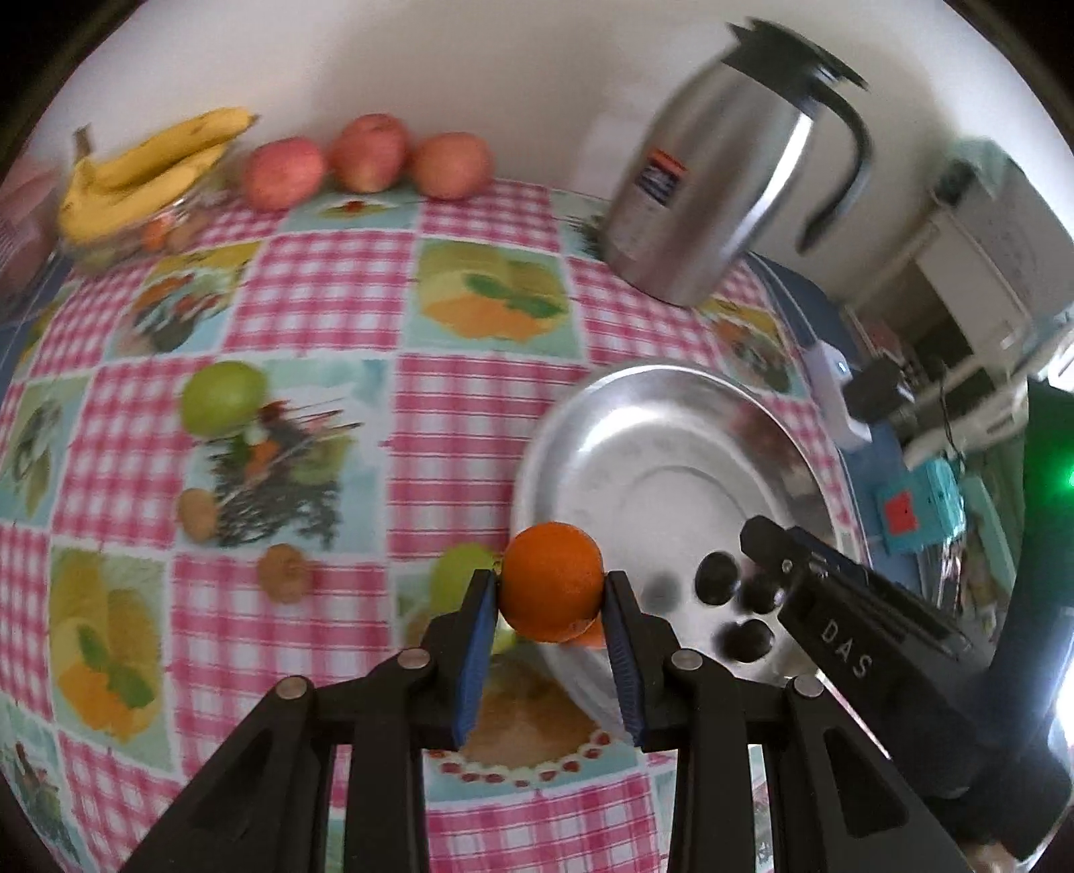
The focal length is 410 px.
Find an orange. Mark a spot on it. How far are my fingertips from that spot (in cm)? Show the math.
Where the fingertips would meet: at (543, 580), depth ≈ 13.1 cm
Orange: at (554, 568), depth ≈ 11.0 cm
Ahead = object depth - fingertip depth = 11.0 - 13.1 = -2.1 cm
Right of the fingertips ≈ 0.3 cm
Down from the fingertips ≈ -0.9 cm
Straight-line distance = √(ahead² + right² + down²) = √((-2.1)² + 0.3² + (-0.9)²) = 2.3 cm
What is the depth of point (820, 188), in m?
0.344
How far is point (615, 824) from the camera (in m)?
0.155
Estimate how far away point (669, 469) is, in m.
0.253
